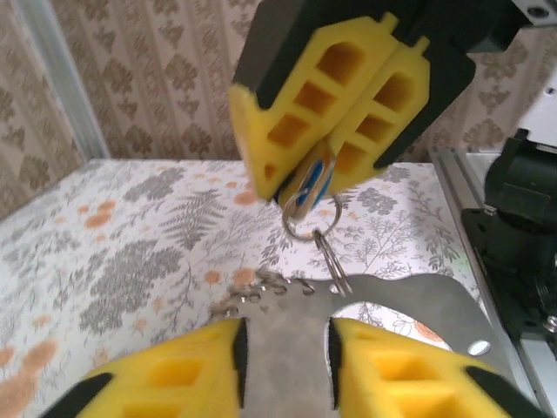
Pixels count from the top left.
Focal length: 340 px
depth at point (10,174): 609 mm
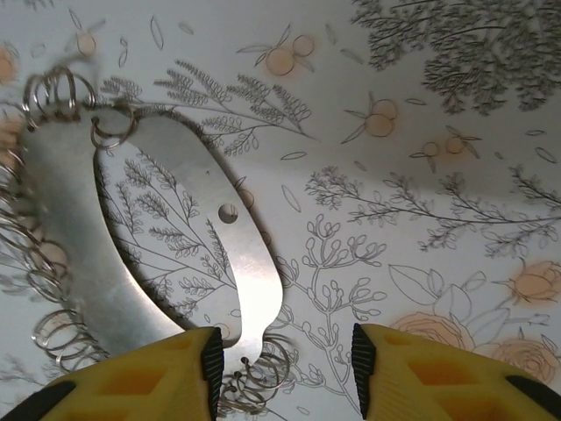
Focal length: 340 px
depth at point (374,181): 143 mm
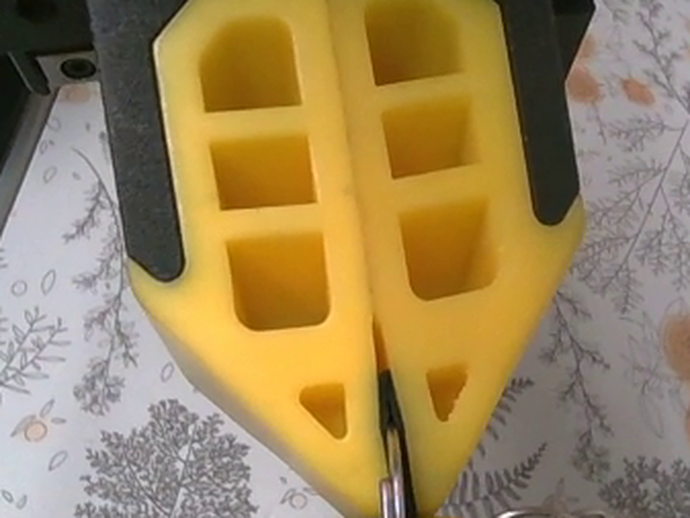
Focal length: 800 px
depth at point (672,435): 346 mm
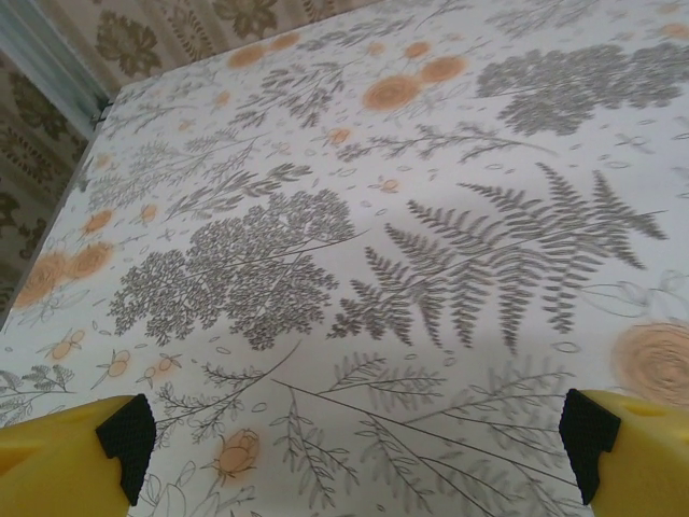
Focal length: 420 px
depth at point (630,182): 204 mm
